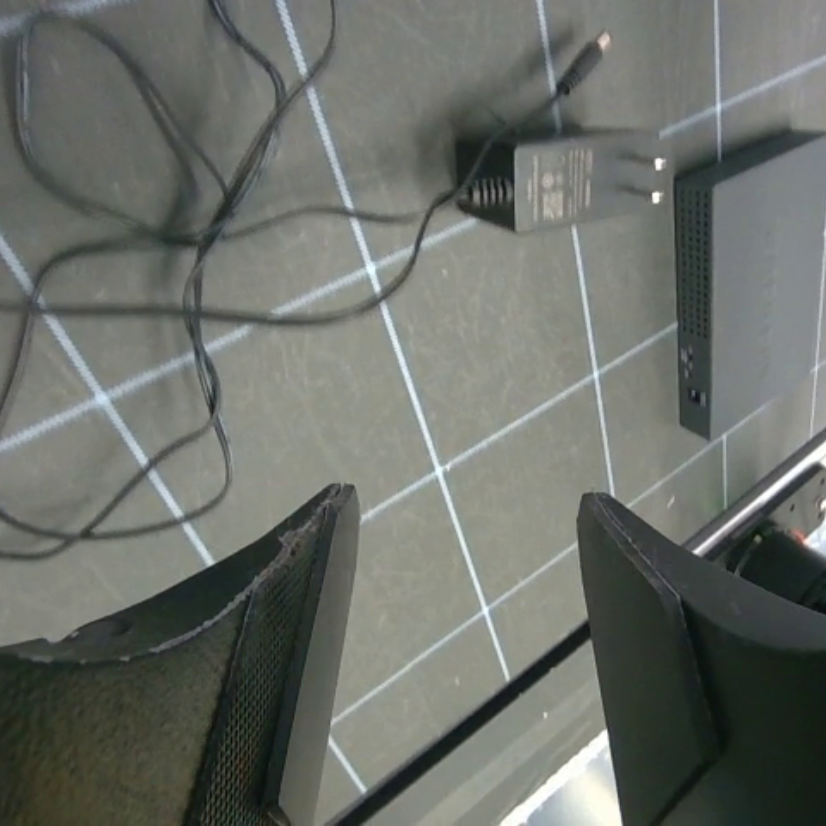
The tiny black adapter block at [577, 176], left or right of the fingertips, and how much?
A: 1.6 inches to the right
B: 1.6 inches to the left
A
How far is the tiny black adapter block at [577, 176] beyond where the jaws currently end, along the gripper axis?
A: 1.4 inches
B: 0.7 inches
C: 2.9 inches
D: 6.1 inches
D
